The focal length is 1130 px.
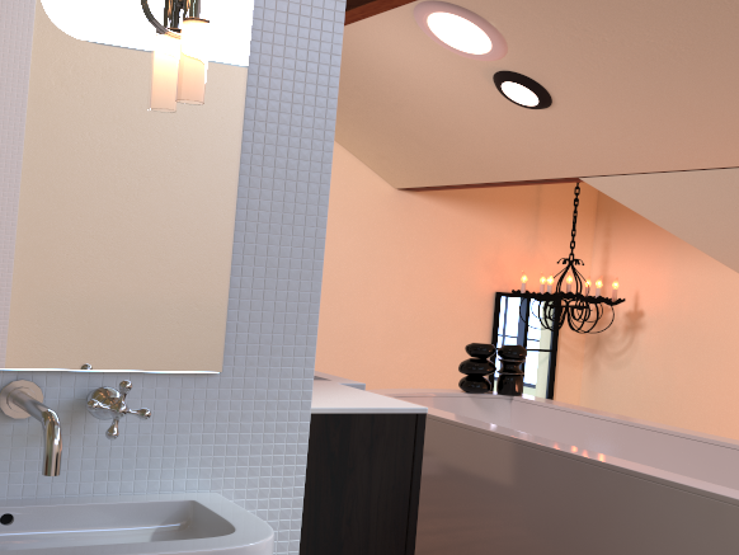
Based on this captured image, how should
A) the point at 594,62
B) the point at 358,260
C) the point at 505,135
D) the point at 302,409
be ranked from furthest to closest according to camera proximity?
the point at 358,260
the point at 505,135
the point at 594,62
the point at 302,409

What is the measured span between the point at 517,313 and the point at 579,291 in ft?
1.59

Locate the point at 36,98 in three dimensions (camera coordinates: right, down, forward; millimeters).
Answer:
(-477, -256, 1621)

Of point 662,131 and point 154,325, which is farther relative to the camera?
point 662,131

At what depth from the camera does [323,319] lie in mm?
5721

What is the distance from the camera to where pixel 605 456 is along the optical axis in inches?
121

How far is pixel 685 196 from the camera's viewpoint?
410 centimetres

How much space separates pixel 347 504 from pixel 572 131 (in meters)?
2.40

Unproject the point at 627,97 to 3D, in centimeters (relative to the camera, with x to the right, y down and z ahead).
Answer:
(87, -61, 378)

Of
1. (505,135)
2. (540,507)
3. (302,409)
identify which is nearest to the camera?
(302,409)

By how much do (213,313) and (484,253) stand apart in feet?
14.8

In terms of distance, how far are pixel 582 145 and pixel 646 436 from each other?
3.77 feet

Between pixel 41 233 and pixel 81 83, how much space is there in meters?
0.23

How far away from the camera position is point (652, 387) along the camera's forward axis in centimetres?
601

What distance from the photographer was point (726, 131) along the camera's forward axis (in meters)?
3.63

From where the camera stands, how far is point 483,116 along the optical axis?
4517mm

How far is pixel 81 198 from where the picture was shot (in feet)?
5.43

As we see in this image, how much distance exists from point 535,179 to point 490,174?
276 millimetres

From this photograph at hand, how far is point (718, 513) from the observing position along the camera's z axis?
103 inches

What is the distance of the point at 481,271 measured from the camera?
6.16 meters

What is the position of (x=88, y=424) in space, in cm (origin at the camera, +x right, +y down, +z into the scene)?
(-42, 22, 169)

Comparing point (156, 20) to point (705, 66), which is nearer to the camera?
point (156, 20)
